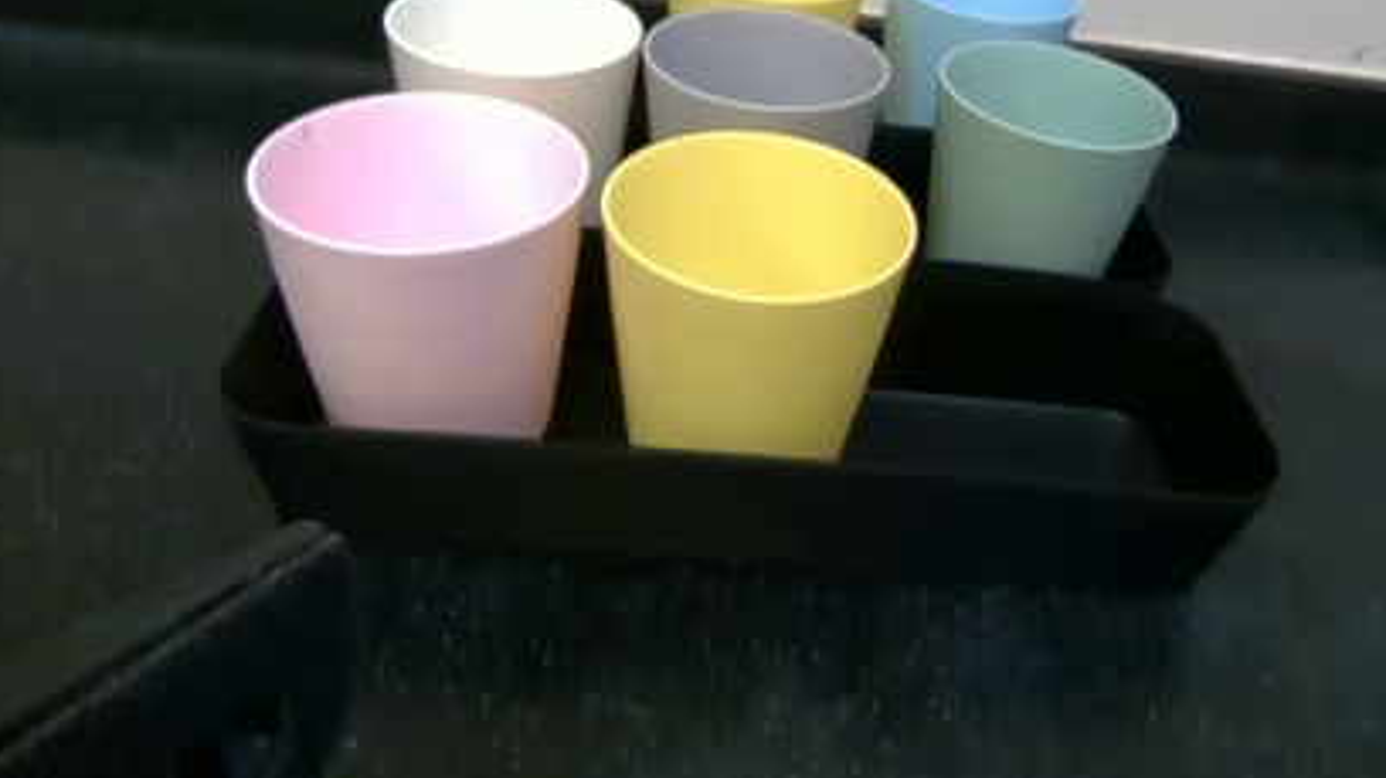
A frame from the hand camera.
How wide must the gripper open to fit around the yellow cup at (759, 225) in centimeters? 6.5
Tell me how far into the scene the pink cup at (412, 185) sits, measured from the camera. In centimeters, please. 29.1
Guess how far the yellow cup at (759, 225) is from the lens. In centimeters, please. 31.0
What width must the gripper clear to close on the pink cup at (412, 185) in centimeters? 6.6
